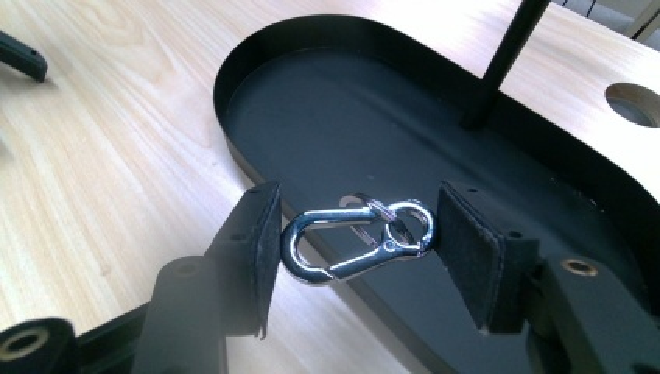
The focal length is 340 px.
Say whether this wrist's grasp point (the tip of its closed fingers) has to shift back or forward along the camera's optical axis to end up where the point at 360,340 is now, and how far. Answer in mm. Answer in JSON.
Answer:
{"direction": "forward", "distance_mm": 55}

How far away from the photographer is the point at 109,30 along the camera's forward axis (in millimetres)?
289

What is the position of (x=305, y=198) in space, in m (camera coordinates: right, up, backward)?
(-0.014, -0.007, -0.207)

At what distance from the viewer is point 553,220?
0.666 feet

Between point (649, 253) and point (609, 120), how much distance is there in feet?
0.391

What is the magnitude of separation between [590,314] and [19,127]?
0.318m

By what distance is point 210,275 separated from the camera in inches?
2.52

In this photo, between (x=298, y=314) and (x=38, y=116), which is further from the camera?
(x=38, y=116)

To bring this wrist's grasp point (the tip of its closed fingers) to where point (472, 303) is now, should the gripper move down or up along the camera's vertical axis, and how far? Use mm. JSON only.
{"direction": "down", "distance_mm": 21}

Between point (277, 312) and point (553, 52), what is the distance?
1.036 ft

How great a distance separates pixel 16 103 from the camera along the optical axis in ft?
0.798

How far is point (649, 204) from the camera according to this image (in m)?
0.181

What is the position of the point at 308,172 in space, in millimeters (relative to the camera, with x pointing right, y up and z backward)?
(-13, 9, -217)

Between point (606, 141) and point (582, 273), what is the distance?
24.4 cm

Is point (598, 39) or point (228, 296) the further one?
point (598, 39)

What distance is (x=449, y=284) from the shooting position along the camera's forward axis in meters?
0.182

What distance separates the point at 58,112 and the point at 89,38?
0.086m

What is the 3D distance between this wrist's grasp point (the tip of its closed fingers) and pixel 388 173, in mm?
110

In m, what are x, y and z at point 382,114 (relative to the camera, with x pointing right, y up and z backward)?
(0.038, 0.052, -0.244)

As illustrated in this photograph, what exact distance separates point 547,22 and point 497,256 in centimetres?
35.0

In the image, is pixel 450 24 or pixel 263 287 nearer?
pixel 263 287

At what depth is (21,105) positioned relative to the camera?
0.796 feet

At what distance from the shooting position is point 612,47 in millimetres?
305

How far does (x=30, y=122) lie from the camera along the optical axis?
23.4cm

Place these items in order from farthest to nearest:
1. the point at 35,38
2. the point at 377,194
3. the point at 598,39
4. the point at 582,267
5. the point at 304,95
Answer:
the point at 598,39
the point at 35,38
the point at 304,95
the point at 377,194
the point at 582,267

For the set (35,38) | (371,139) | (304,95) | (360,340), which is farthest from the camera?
(35,38)

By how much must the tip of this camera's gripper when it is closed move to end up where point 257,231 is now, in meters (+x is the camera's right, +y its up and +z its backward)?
(-0.025, -0.003, 0.038)
